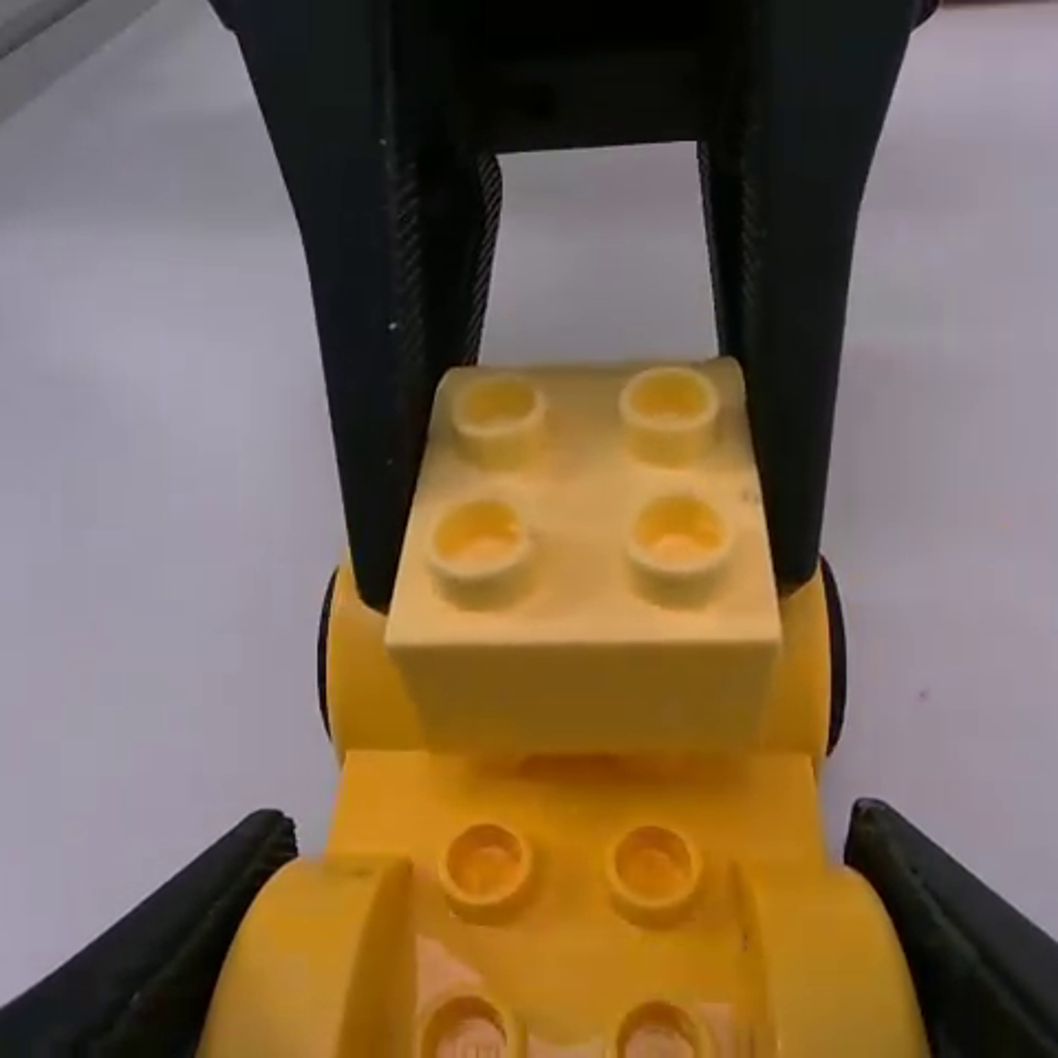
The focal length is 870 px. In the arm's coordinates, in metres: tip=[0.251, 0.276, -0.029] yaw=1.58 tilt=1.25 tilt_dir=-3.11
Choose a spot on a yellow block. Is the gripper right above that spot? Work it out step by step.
Yellow block: pixel (583, 607)
Where the gripper would land: (564, 856)
Error right in the picture ≈ 0.004 m
Error up in the picture ≈ 0.005 m
Picture right, in the arm's axes = (cos(yaw), sin(yaw)) = (cos(1.58), sin(1.58)) = (-0.009, 1.000)
Picture up, in the arm's axes = (-sin(yaw), cos(yaw)) = (-1.000, -0.009)
Move = error right × picture right + error up × picture up = 0.004 × (-0.009, 1.000) + 0.005 × (-1.000, -0.009) = (-0.005, 0.004) m
Target = tip + move = (0.251, 0.276) + (-0.005, 0.004) = (0.246, 0.280) m
Distance to move = √((-0.005)² + 0.004²) = 0.006 m
Lined up (within 0.02 m)? 0.006 < 0.02, so yes
